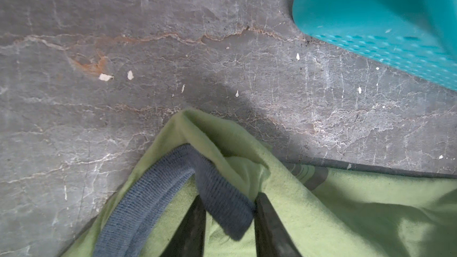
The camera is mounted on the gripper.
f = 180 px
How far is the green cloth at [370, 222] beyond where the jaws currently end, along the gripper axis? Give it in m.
0.039 metres
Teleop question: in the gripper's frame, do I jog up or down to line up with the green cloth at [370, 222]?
down
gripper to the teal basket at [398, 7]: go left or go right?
right
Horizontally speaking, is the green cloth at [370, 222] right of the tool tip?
yep
